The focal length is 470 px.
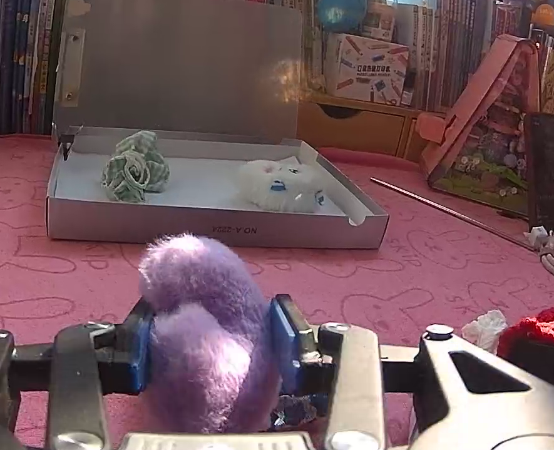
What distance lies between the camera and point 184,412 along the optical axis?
115 millimetres

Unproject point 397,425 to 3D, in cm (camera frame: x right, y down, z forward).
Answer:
(6.9, 11.1, 23.8)

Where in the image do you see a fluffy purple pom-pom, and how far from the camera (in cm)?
[206, 328], 12.6 cm

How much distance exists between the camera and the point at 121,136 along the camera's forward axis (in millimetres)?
530

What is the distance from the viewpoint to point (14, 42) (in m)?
0.485

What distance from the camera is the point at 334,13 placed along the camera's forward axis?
24.88 inches

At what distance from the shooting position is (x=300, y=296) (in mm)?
340

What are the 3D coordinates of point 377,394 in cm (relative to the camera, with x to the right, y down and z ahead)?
(1.9, 3.0, 7.9)

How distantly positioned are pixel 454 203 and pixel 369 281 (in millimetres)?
297

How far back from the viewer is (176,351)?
11.9cm

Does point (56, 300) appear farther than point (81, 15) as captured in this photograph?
No

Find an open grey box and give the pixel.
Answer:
(212, 231)

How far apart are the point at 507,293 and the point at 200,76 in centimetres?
44.3

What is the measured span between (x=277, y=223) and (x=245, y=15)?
0.338 meters

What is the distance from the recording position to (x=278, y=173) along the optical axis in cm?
45.5

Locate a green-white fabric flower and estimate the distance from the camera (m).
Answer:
(134, 175), 0.401 m

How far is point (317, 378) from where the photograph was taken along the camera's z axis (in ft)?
0.345

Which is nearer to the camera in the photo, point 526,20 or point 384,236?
point 384,236

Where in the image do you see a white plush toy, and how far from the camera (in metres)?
(281,188), 0.445 metres

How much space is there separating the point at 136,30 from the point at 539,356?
55.3 centimetres

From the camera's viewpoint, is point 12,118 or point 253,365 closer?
point 253,365
